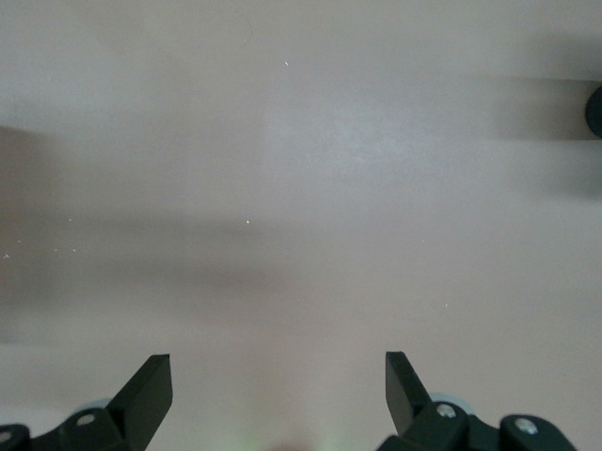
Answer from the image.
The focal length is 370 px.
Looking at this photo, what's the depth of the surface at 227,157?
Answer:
The camera is 0.625 meters from the surface at 227,157.
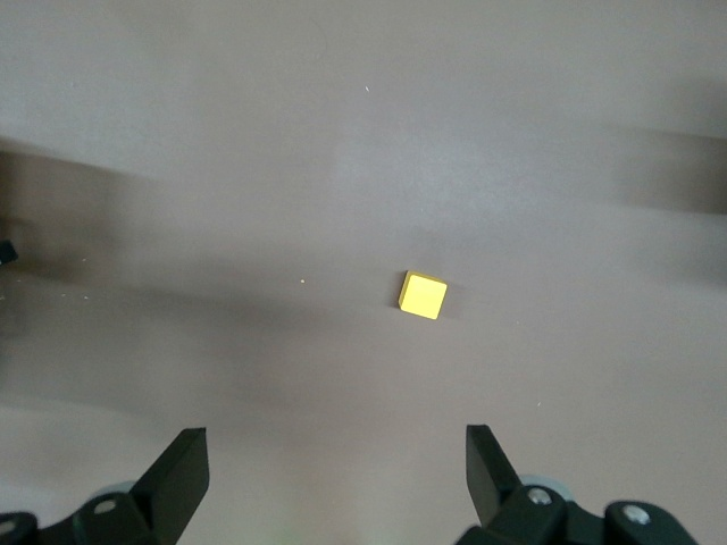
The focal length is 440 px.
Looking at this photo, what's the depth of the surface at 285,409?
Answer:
The camera is 0.655 meters from the surface at 285,409.
